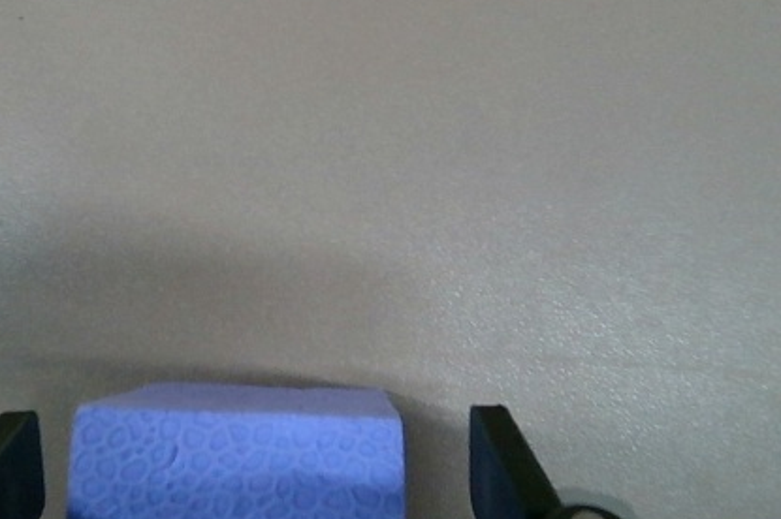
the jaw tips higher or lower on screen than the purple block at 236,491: Higher.
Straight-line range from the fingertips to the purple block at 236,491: 0.038 metres.
